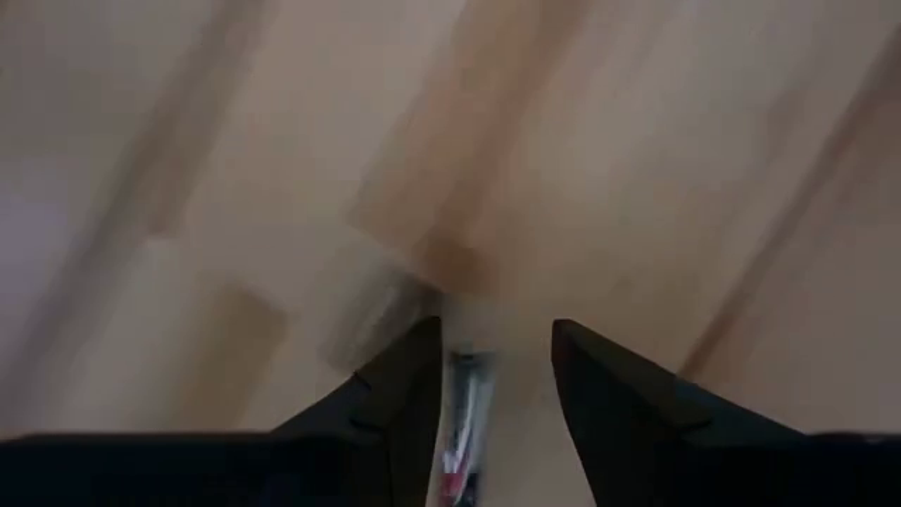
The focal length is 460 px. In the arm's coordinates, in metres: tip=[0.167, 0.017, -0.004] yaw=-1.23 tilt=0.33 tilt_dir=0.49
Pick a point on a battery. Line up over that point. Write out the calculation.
Battery: at (462, 409)
Going straight down, the gripper lands at: (495, 333)
Offset right in the picture ≈ -0.009 m
Offset up in the picture ≈ -0.018 m
Picture right, in the arm's axes = (cos(yaw), sin(yaw)) = (cos(-1.23), sin(-1.23)) = (0.334, -0.942)
Picture up, in the arm's axes = (-sin(yaw), cos(yaw)) = (0.942, 0.334)
Move = offset right × picture right + offset up × picture up = -0.009 × (0.334, -0.942) + (-0.018) × (0.942, 0.334) = (-0.020, 0.002) m
New position = tip + move = (0.167, 0.017) + (-0.020, 0.002) = (0.147, 0.019) m
Length of the move = √((-0.020)² + 0.002²) = 0.02010 m
Lined up before moving (within 0.02 m)? 0.02010 ≥ 0.02, so no
